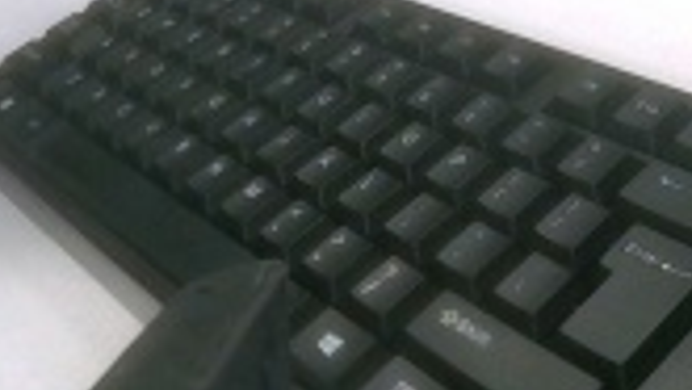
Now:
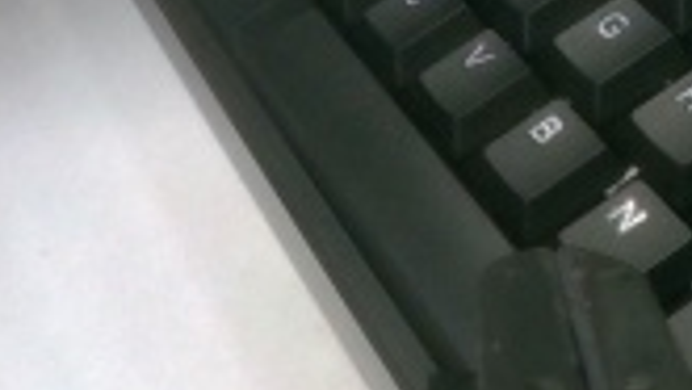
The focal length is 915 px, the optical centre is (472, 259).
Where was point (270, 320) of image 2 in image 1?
[56, 280]
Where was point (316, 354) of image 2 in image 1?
[82, 287]
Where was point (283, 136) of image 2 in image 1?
[57, 186]
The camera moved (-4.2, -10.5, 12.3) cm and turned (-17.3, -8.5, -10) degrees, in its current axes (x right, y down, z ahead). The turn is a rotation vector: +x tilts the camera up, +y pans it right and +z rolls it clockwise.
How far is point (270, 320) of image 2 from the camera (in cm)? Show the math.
Match in image 1: (56, 280)
Lens distortion: small
Without the rotation = (56, 280) rotated by (17.3, 8.5, 10) degrees = (221, -58)
Shift in y = -58 − 320 = -378 px
Pixels from centre = -58 − 259 = -317 px
Depth = (focal length × move down − pixels from centre × move ahead) / shift = (915 × (-10.5) − (-317) × 12.3) / (-378) = (-9607.5 − (-3899.1)) / (-378) = -5708.4 / (-378) = 15.1 cm
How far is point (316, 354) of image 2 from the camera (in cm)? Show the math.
Match in image 1: (82, 287)
Lens distortion: small
Without the rotation = (82, 287) rotated by (17.3, 8.5, 10) degrees = (245, -47)
Shift in y = -47 − 354 = -401 px
Pixels from centre = -47 − 259 = -306 px
Depth = (focal length × move down − pixels from centre × move ahead) / shift = (915 × (-10.5) − (-306) × 12.3) / (-401) = (-9607.5 − (-3763.8)) / (-401) = -5843.7 / (-401) = 14.6 cm
